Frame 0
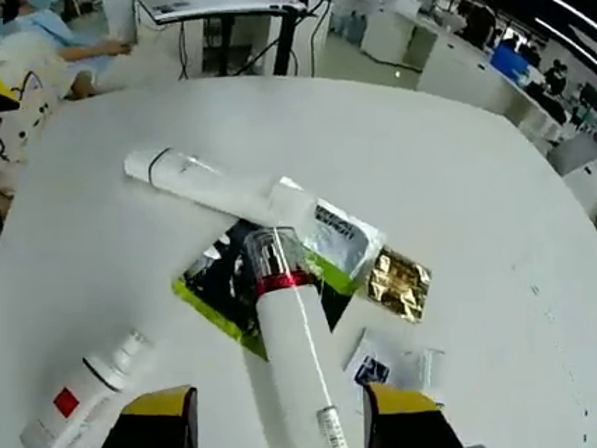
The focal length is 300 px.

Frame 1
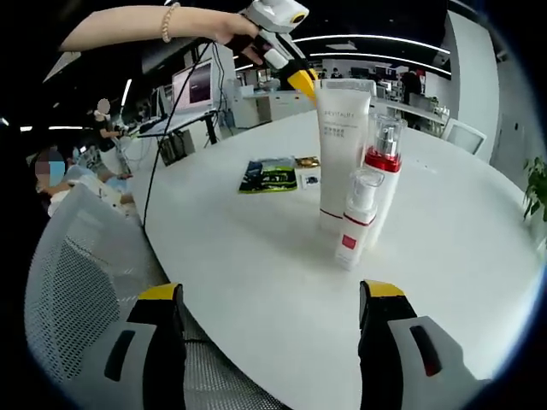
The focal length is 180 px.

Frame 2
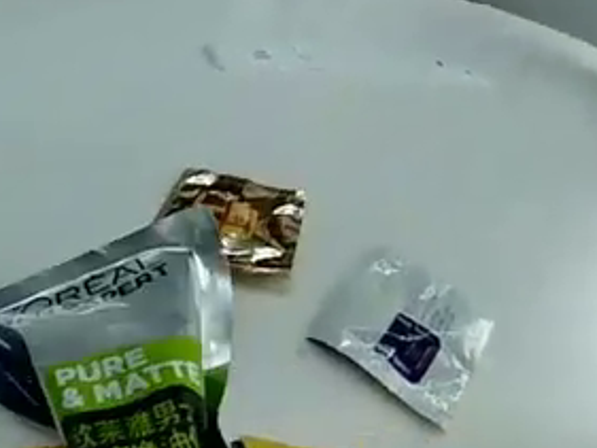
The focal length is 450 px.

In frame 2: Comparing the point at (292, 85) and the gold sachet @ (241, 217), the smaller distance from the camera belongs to the gold sachet @ (241, 217).
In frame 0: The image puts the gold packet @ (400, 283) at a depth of 9.9 inches.
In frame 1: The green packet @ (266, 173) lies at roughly 15.8 inches from the camera.
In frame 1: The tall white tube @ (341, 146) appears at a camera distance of 6.8 inches.
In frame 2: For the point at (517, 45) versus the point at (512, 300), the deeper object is the point at (517, 45).
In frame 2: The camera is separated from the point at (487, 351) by 6.7 inches.
